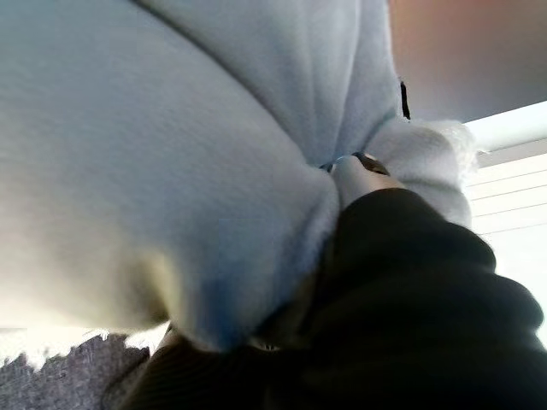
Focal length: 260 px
How much distance separates the camera from the point at column 126, row 379? Answer: about 378 millimetres
